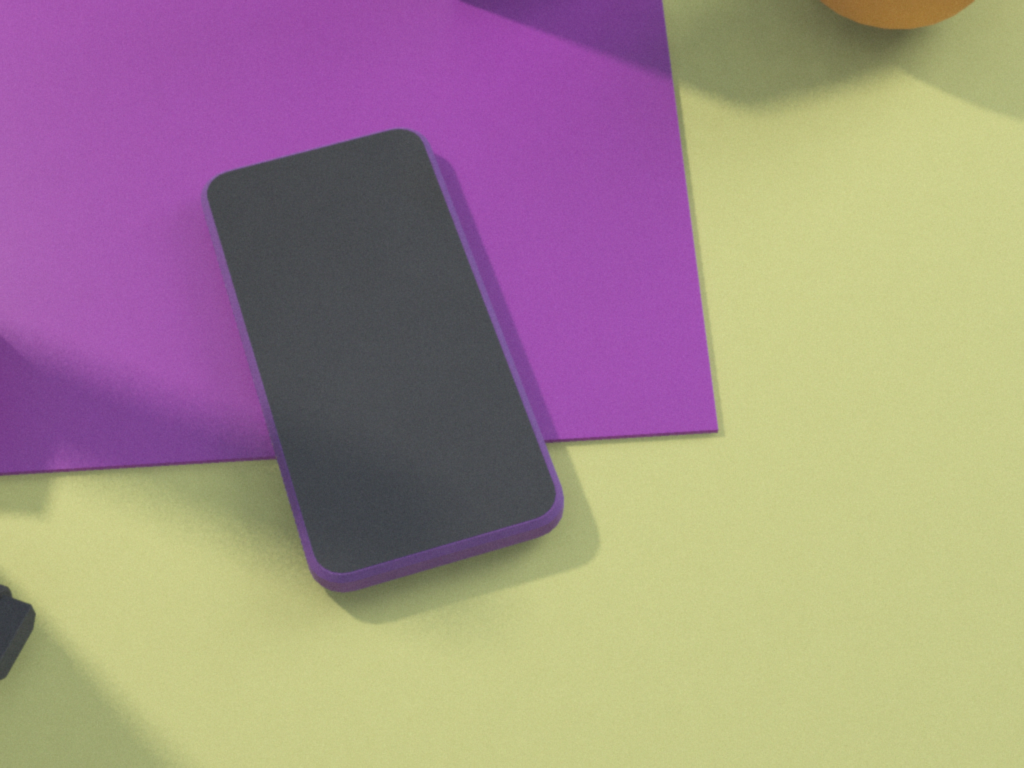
Tell me if the spot at (365, 326) is nearer to the camera than 100 centimeters. Return JSON. Answer: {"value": true}
Tell me if the phone @ (378, 361) is nearer to the camera than 30 centimeters. Return JSON. Answer: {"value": false}
Tell me if the spot at (333, 177) is nearer to the camera than 30 centimeters. Return JSON. Answer: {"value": false}
Tell me if the spot at (669, 671) is nearer to the camera than 20 centimeters. Return JSON. Answer: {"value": false}
Tell me if the spot at (290, 189) is nearer to the camera than 30 centimeters. Return JSON. Answer: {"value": false}
Tell me if the spot at (366, 395) is nearer to the camera than 40 centimeters. Return JSON. Answer: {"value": false}
How far into the scene is the spot at (651, 45), counting from the camera, in cm? No need to be exact. Return JSON. Answer: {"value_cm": 62}
